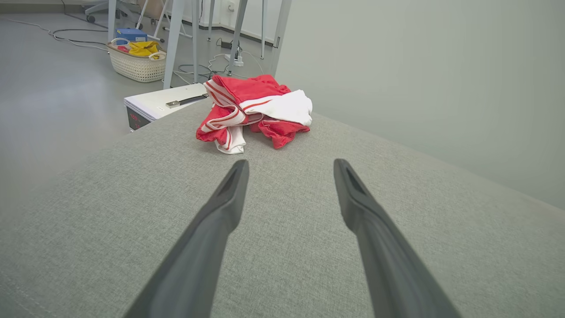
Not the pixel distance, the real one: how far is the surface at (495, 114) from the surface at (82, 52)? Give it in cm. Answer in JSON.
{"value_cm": 224.0}

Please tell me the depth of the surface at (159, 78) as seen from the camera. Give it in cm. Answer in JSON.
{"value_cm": 125.4}

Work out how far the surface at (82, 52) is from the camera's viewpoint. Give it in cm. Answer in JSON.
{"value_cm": 143.6}

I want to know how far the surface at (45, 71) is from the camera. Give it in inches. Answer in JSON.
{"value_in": 44.2}

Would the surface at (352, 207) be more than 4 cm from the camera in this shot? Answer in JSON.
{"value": true}

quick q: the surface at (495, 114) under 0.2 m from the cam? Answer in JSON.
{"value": false}

